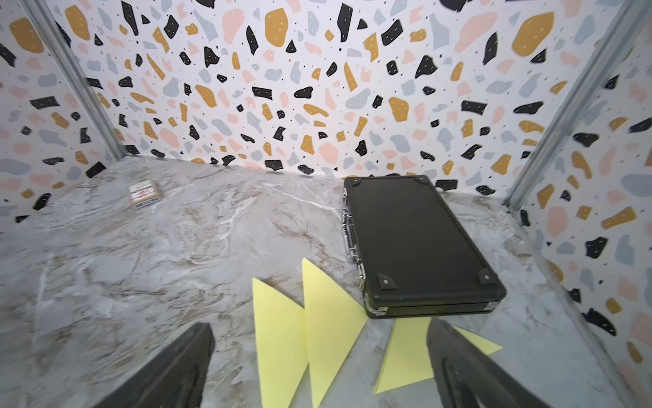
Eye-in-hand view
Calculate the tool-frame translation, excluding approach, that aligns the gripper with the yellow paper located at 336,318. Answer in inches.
right: 0.8 in; down: 8.9 in
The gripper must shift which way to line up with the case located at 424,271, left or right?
right
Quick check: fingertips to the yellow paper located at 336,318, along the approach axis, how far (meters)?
0.185 m
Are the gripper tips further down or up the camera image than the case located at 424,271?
down
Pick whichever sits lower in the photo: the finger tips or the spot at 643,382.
the spot at 643,382
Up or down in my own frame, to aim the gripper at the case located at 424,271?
down
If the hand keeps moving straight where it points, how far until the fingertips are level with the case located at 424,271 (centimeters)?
21.6 cm
